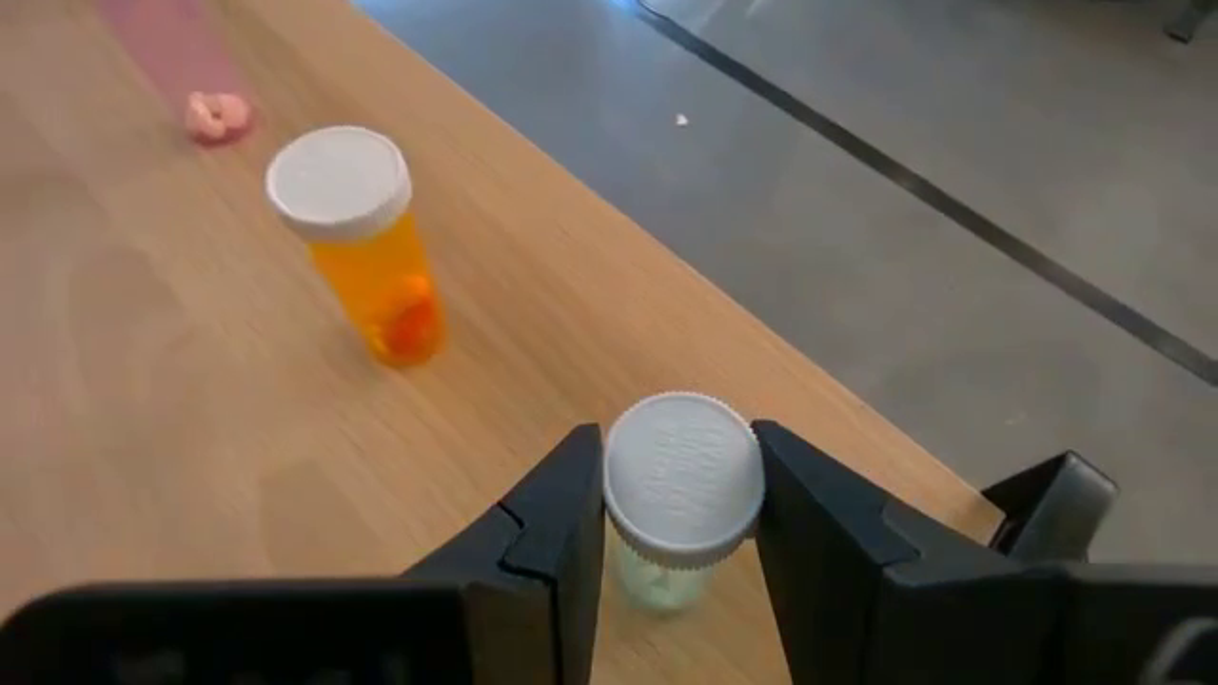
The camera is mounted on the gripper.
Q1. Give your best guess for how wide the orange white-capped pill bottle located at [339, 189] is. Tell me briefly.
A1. roughly 2.3 centimeters

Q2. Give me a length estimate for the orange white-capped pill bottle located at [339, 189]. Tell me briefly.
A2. Roughly 6.1 centimeters.

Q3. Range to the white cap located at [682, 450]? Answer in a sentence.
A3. The camera is 9.7 centimeters from the white cap located at [682, 450].

